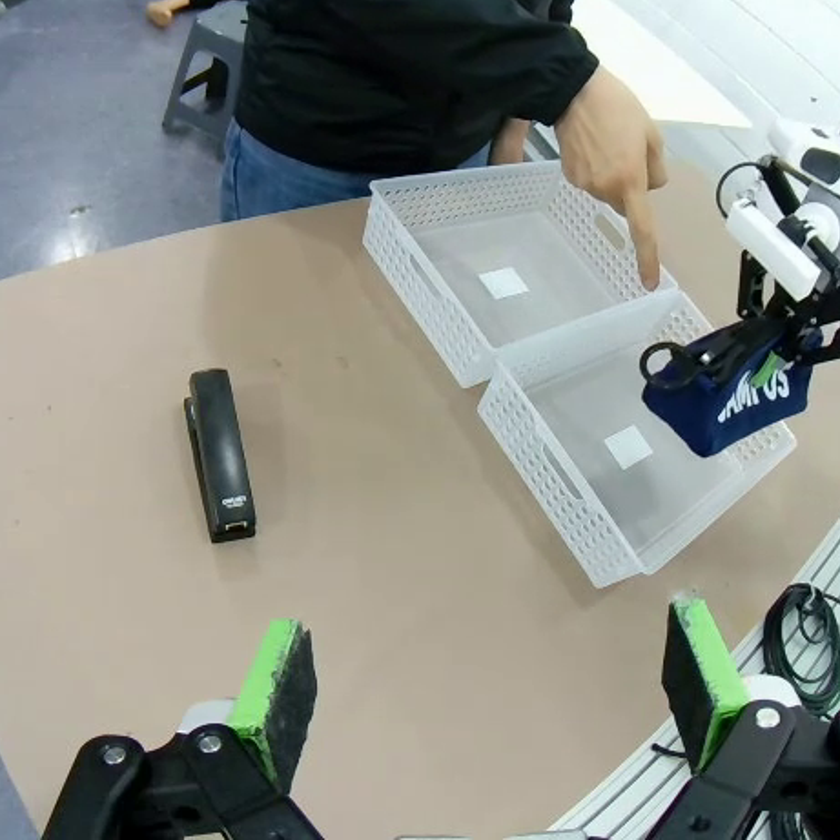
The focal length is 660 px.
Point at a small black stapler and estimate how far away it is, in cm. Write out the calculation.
Position in the image: (212, 420)
Edge pixels: (202, 372), (235, 538)
Span in pixels = √((235 − 202)² + (538 − 372)²) = 169 px
Physical span ≈ 11.8 cm
Depth = focal length × physical span / span in pixels = 660 × 11.8 / 169 = 46.1 cm
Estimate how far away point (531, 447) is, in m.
0.535
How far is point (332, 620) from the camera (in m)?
0.442
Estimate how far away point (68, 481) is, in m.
0.411
